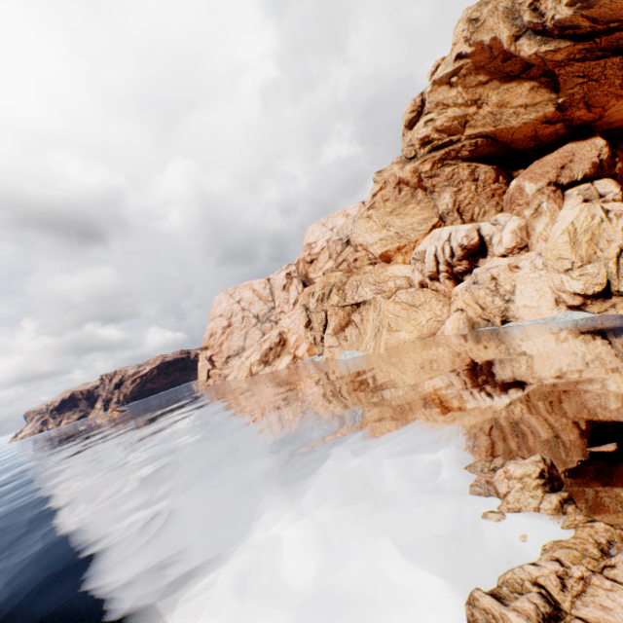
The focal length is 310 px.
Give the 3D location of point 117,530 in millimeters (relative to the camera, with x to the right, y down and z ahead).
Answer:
(-9542, 10737, 15305)

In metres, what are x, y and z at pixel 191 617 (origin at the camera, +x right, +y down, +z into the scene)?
(-3.27, 8.32, 8.46)

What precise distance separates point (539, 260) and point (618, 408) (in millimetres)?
24151

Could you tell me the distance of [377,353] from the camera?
42.3 metres

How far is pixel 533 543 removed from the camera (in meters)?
7.28

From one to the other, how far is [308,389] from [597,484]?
2687 centimetres

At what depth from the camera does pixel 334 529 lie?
33.1ft

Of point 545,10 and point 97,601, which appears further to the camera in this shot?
point 545,10

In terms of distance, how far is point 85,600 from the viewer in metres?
10.8

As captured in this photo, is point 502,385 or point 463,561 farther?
point 502,385

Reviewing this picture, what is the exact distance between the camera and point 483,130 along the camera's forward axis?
38469 mm

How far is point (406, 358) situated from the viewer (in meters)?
32.6

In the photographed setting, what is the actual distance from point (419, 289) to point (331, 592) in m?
44.7

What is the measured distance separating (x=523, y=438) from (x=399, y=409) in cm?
764

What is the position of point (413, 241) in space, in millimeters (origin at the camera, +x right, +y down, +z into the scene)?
(16542, -11319, 50656)

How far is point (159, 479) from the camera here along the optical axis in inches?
822

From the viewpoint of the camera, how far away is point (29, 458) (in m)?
57.6

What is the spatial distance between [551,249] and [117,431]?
64864 millimetres

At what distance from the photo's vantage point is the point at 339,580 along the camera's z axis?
26.5ft

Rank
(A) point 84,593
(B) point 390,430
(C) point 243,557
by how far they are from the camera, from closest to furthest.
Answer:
(C) point 243,557 → (A) point 84,593 → (B) point 390,430

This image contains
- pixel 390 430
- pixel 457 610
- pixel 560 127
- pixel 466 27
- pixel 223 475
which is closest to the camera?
pixel 457 610

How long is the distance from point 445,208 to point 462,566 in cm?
4696

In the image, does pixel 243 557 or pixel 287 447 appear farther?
pixel 287 447
